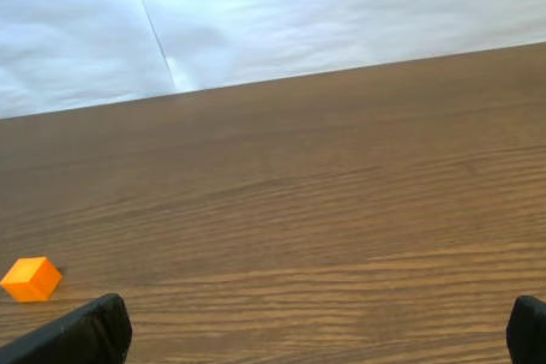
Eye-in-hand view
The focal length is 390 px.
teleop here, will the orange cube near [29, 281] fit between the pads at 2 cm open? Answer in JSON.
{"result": false}
